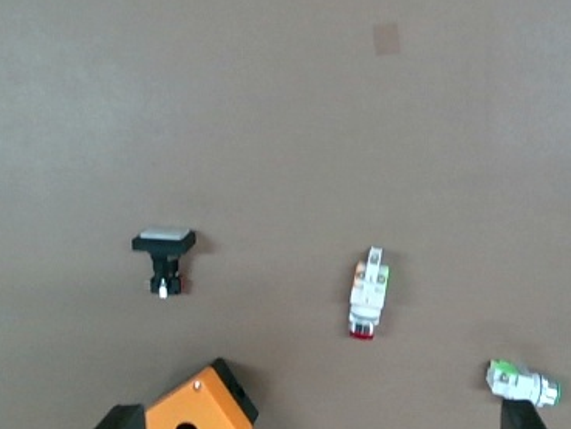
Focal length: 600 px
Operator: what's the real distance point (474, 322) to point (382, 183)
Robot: The distance of point (474, 322) from point (382, 183) is about 15.9 cm.
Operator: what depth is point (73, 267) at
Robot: From where the picture was taken, point (73, 267) is about 62.2 cm away.
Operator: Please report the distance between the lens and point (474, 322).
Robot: The z-distance from the camera to point (474, 322) is 55.7 cm.
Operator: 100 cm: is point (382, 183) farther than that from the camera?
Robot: No.
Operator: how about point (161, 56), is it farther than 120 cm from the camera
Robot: No.
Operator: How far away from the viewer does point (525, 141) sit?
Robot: Point (525, 141) sits 53.4 cm from the camera.
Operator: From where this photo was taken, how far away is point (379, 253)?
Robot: Measured from the camera, point (379, 253) is 55.0 cm away.
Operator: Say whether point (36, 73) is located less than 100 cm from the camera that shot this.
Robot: Yes.
